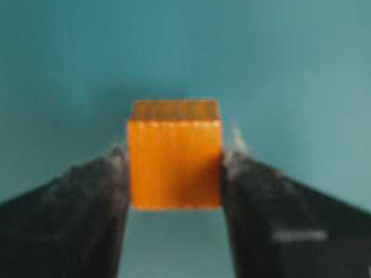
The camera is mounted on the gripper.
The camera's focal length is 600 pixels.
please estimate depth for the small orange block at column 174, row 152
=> 15.1 cm
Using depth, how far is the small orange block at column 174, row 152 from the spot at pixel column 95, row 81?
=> 8.5 cm
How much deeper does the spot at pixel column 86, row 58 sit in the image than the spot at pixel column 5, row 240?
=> 13.5 cm
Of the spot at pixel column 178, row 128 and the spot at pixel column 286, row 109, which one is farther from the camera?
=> The spot at pixel column 286, row 109
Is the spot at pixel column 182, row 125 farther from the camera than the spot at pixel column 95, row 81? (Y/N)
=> N
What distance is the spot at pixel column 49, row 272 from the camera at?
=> 8.8 cm
